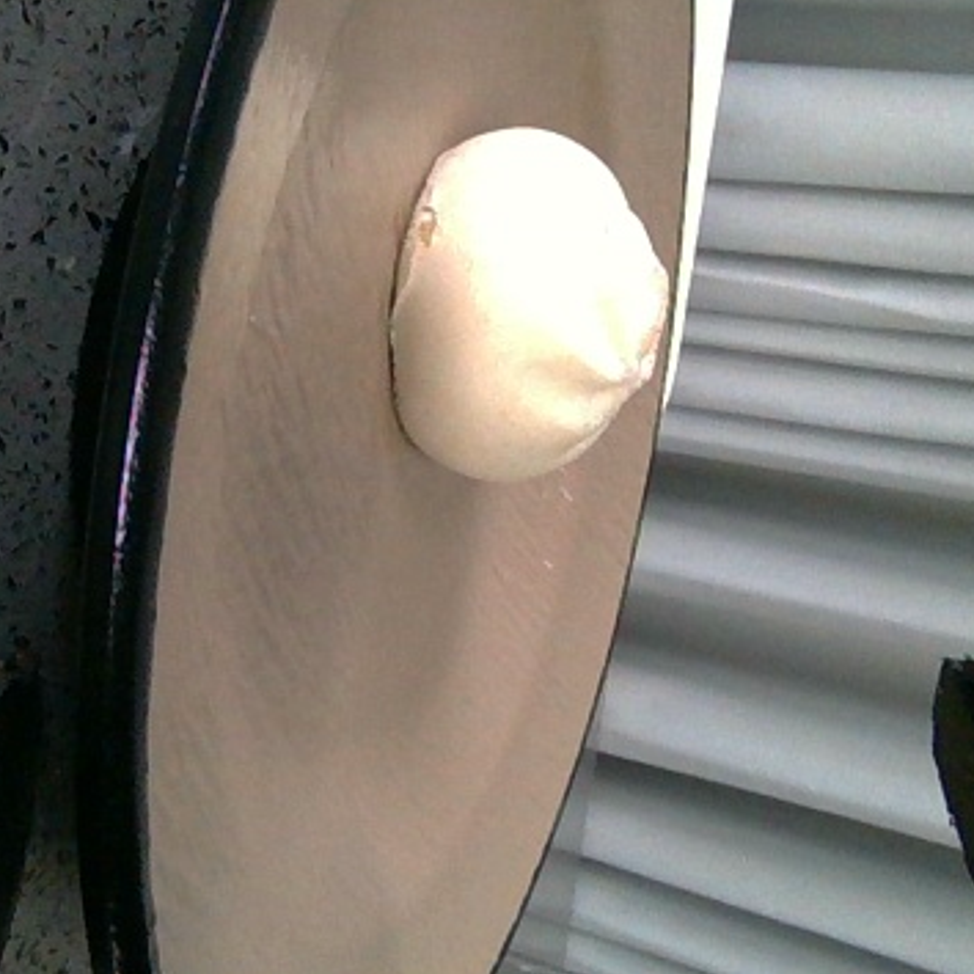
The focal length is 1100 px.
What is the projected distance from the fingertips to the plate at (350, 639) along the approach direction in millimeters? 73mm.
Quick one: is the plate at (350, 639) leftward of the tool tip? Yes.
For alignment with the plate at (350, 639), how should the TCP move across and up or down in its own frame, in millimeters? Left: 13mm and down: 55mm.
